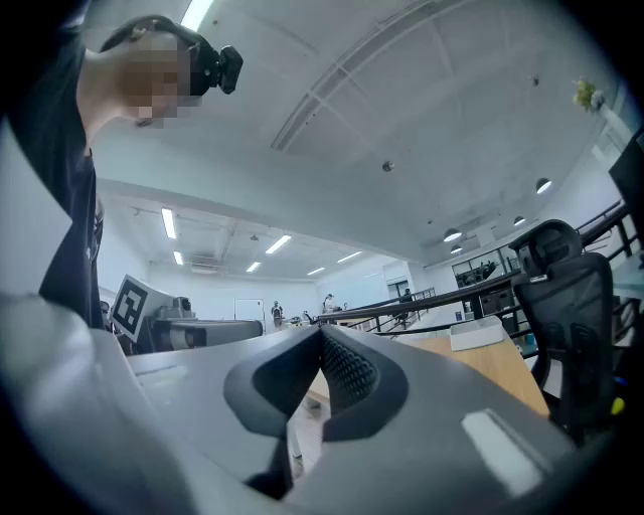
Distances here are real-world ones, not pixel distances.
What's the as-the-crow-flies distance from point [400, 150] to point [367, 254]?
411 cm
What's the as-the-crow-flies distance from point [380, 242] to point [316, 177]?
206 cm
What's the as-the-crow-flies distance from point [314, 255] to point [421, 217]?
411 cm
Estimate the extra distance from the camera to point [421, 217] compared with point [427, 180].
133 cm
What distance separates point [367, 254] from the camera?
596 cm
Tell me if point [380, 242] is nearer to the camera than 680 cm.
yes
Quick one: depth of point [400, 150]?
245 cm
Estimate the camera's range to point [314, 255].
600 cm
